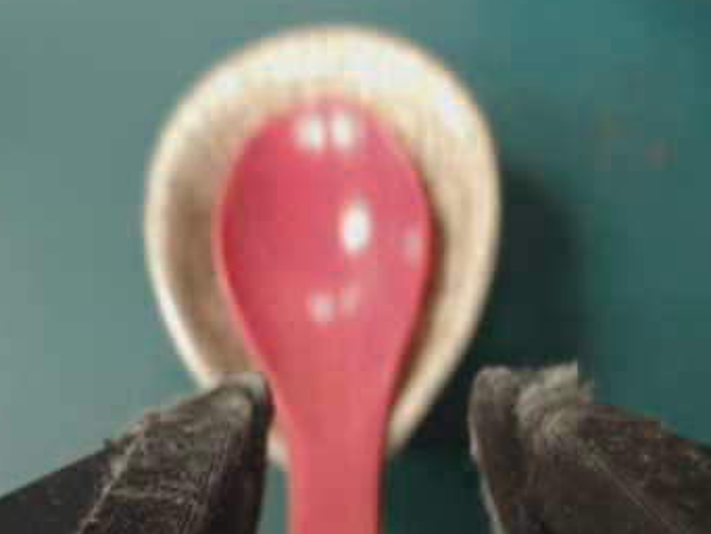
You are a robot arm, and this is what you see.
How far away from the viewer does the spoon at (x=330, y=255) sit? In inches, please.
9.9 in
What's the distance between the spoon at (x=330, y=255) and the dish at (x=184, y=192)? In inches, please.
1.2 in
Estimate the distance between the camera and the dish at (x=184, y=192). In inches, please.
10.0 in
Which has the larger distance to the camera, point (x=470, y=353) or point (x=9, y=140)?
Point (x=9, y=140)
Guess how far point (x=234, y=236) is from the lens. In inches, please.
10.1 in
